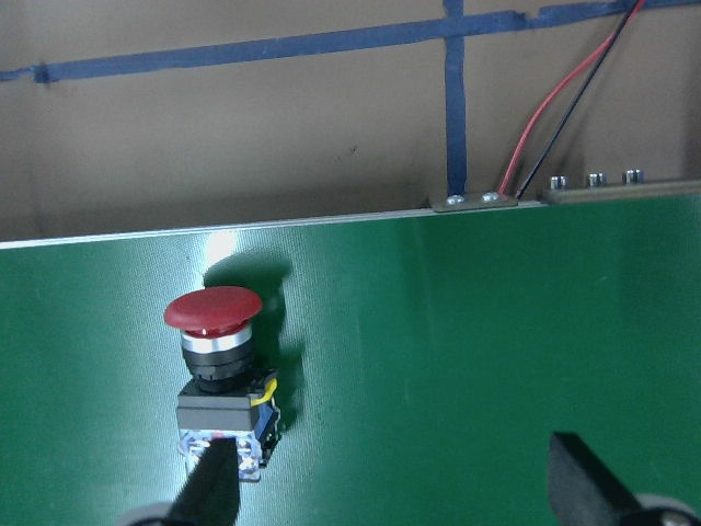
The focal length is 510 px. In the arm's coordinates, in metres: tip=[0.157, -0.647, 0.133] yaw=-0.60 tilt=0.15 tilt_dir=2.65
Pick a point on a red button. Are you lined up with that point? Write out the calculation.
Red button: at (215, 311)
Going straight down, the gripper lands at: (402, 374)
Gap right in the picture ~ -0.074 m
Gap up in the picture ~ 0.033 m
Picture right, in the arm's axes = (cos(yaw), sin(yaw)) = (cos(-0.60), sin(-0.60)) = (0.825, -0.565)
Picture up, in the arm's axes = (-sin(yaw), cos(yaw)) = (0.565, 0.825)
Move = gap right * picture right + gap up * picture up = -0.074 * (0.825, -0.565) + 0.033 * (0.565, 0.825) = (-0.042, 0.069) m
Goal = tip + move = (0.157, -0.647) + (-0.042, 0.069) = (0.115, -0.578) m
Distance to move = sqrt((-0.042)**2 + 0.069**2) = 0.081 m
Lined up (within 0.02 m)? 0.081 >= 0.02, so no
